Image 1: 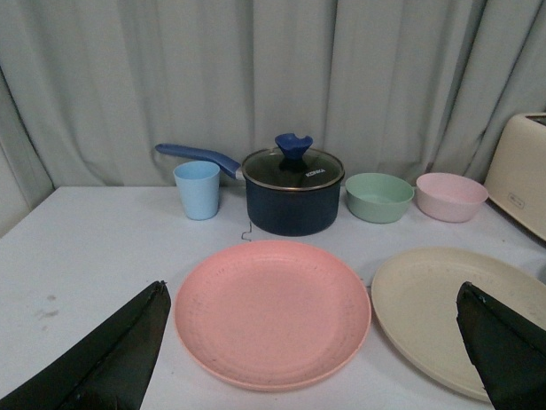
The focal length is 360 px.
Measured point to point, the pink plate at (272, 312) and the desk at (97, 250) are 12 inches apart.
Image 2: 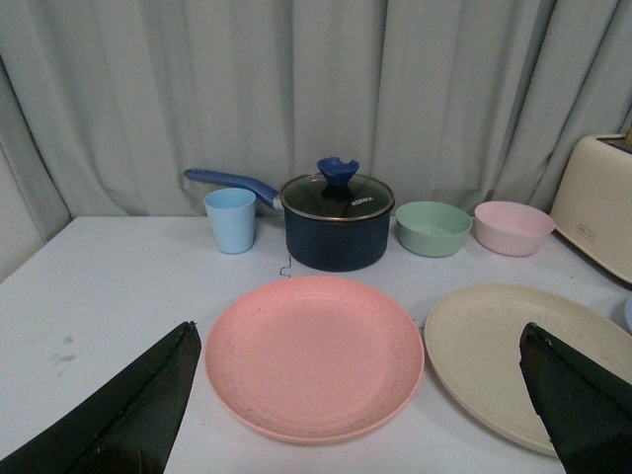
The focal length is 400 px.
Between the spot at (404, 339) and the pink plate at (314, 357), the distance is 4 inches.
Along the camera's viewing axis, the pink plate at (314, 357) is 17 inches out.
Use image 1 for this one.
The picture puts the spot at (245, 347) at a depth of 15 inches.
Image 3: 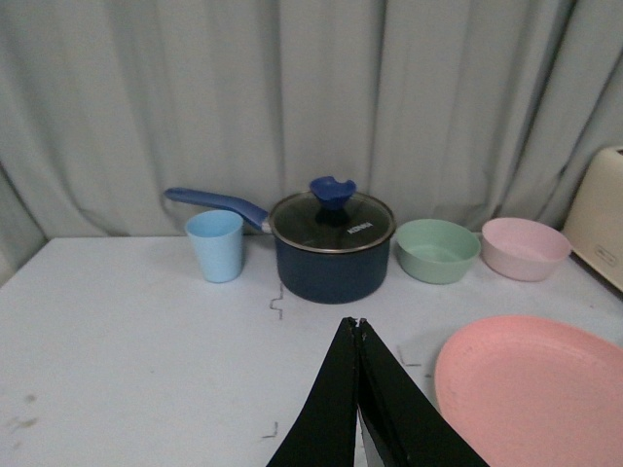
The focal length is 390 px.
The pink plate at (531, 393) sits 15 inches from the camera.
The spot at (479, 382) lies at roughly 16 inches from the camera.
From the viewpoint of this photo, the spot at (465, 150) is 22 inches away.
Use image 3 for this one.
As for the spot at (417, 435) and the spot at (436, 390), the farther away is the spot at (436, 390).
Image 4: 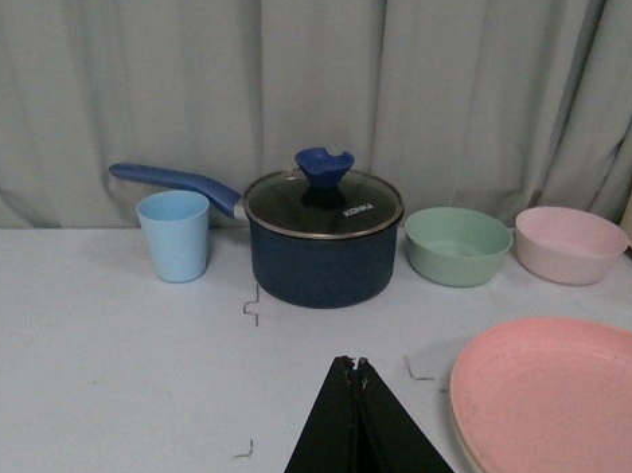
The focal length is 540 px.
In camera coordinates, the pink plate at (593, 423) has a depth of 17 inches.
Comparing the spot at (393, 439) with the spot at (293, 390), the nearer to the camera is the spot at (393, 439).
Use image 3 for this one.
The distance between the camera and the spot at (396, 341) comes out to 18 inches.
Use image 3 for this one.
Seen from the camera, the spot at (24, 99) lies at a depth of 20 inches.
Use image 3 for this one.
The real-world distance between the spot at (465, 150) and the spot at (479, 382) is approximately 13 inches.
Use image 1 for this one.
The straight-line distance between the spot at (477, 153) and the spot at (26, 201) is 33 inches.
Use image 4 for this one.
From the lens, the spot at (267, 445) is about 16 inches away.
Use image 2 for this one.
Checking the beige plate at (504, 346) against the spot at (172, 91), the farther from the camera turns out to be the spot at (172, 91).
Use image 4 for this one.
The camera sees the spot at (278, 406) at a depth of 17 inches.
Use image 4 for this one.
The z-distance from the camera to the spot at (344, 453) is 3 inches.
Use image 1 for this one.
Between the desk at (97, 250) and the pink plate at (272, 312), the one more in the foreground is the pink plate.
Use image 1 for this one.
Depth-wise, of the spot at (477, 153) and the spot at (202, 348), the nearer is the spot at (202, 348).
